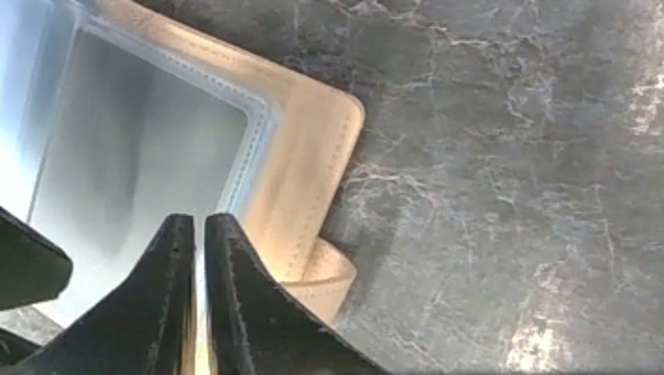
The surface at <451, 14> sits 0.188m from the camera.
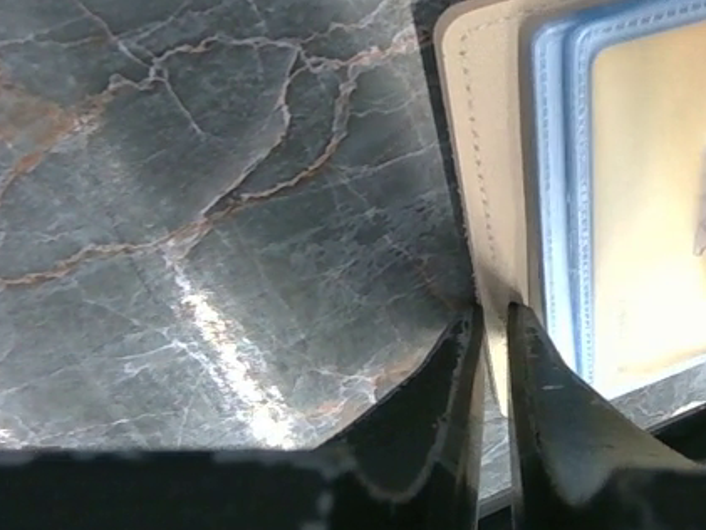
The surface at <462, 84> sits 0.111m from the camera.
